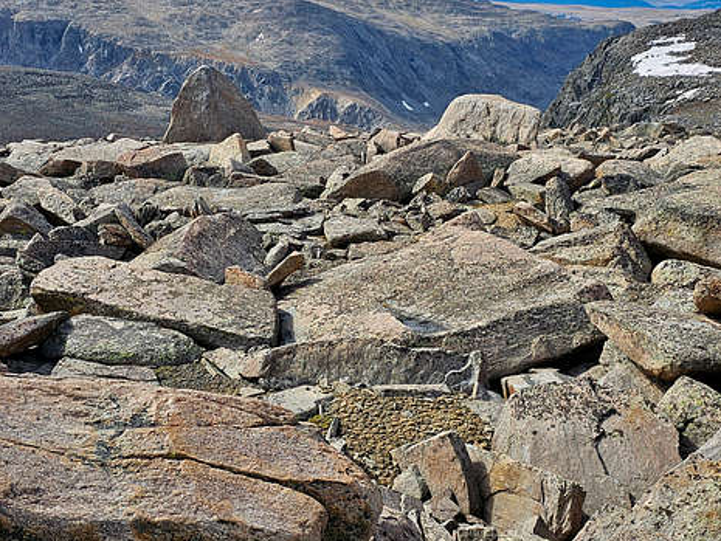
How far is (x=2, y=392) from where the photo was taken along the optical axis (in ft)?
12.7

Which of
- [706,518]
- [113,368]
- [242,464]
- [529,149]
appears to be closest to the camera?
[242,464]

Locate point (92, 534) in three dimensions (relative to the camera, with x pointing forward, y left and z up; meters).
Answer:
(3.30, 0.96, -0.95)

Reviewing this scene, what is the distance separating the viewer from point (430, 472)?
6124 millimetres

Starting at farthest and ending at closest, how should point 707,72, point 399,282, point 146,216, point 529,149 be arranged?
point 707,72 → point 529,149 → point 146,216 → point 399,282

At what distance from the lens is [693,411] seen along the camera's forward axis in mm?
6526

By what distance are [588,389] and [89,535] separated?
13.9ft

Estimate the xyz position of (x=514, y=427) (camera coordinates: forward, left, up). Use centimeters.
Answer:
(642, -107, -109)

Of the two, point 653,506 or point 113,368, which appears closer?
point 653,506

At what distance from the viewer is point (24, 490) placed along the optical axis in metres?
3.36

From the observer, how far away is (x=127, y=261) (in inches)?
399

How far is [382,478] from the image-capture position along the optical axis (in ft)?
21.1

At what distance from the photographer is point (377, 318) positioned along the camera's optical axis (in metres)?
8.18

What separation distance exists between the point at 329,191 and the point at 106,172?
448 cm

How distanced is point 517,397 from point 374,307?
2.17 metres

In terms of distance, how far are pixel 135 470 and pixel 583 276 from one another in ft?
19.6

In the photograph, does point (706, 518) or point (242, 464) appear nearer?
point (242, 464)

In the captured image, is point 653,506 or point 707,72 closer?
point 653,506

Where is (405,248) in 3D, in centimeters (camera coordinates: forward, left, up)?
(961, -47, 22)

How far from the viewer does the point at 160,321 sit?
802 cm

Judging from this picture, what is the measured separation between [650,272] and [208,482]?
6.85m

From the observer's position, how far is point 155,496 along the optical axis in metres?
3.47

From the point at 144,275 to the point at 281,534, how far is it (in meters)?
5.49
